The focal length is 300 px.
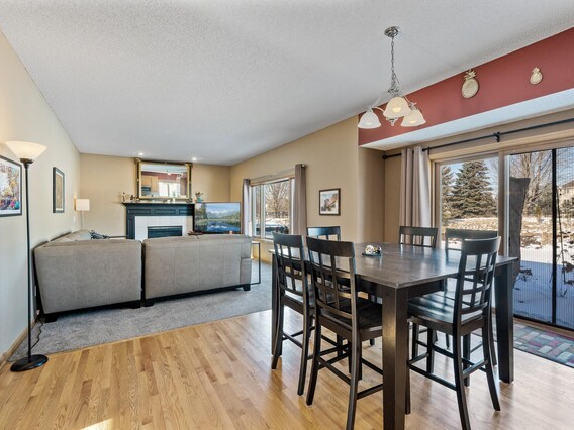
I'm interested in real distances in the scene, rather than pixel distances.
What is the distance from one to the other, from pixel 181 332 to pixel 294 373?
4.61 ft

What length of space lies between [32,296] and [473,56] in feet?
16.9

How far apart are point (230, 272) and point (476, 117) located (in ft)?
12.0

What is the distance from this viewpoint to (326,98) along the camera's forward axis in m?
3.81

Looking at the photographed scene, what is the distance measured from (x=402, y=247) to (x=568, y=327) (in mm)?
1937

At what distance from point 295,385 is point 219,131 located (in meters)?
4.46

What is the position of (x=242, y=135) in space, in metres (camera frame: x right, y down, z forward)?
(-0.85, -1.51, 5.71)

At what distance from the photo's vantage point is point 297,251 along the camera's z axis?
2.91 metres

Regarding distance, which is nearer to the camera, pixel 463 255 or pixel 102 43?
pixel 463 255

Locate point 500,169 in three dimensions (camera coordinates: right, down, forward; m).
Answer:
(2.54, -0.54, 3.44)

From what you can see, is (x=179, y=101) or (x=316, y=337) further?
(x=179, y=101)

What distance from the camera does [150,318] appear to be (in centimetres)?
354

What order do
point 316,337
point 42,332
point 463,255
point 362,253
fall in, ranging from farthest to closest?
point 42,332
point 362,253
point 316,337
point 463,255

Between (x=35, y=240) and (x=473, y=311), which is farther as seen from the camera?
(x=35, y=240)

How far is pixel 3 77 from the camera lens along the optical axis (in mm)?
2581

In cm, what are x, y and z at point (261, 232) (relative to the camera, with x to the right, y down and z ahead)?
(-67, 46, 783)

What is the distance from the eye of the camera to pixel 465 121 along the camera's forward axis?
3.23m

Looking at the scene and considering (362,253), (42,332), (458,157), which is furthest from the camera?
(458,157)

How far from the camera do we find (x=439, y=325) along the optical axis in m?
1.75

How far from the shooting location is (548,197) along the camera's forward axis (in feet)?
10.2

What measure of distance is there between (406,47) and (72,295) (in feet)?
14.3

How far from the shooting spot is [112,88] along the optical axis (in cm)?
360

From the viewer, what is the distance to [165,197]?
27.6 feet
